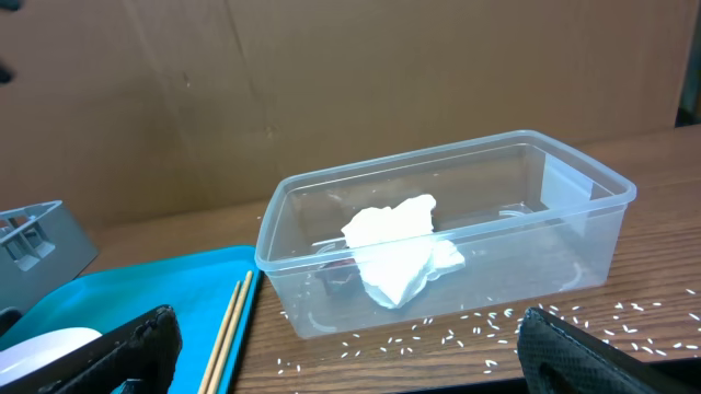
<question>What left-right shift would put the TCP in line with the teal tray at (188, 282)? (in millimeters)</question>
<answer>left 206</answer>
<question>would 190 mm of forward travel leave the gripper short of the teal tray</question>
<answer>yep</answer>
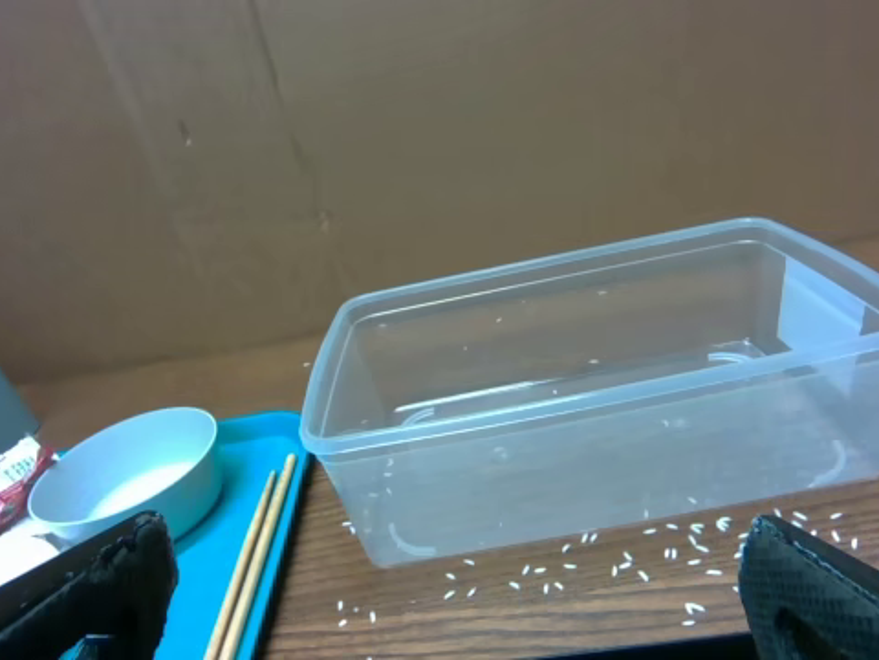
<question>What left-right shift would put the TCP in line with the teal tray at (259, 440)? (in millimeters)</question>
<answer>left 159</answer>
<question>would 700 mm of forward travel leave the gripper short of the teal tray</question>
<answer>nope</answer>
